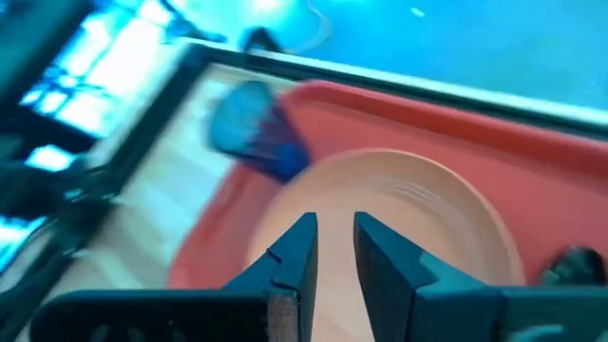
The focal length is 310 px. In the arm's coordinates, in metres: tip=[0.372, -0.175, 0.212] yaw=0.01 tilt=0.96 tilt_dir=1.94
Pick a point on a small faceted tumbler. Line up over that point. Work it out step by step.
Small faceted tumbler: pixel (254, 134)
Spot straight below the gripper: (430, 298)
Offset right in the image ≈ -0.122 m
Offset up in the image ≈ 0.142 m
Image right, in the arm's axes = (cos(yaw), sin(yaw)) = (cos(0.01), sin(0.01)) = (1.000, 0.010)
Image up, in the arm's axes = (-sin(yaw), cos(yaw)) = (-0.010, 1.000)
Move = offset right × image right + offset up × image up = -0.122 × (1.000, 0.010) + 0.142 × (-0.010, 1.000) = (-0.123, 0.141) m
Goal = tip + move = (0.372, -0.175) + (-0.123, 0.141) = (0.249, -0.034) m
Length of the move = √((-0.123)² + 0.141²) = 0.187 m
Lined up before the move (within 0.02 m)? 0.187 ≥ 0.02, so no
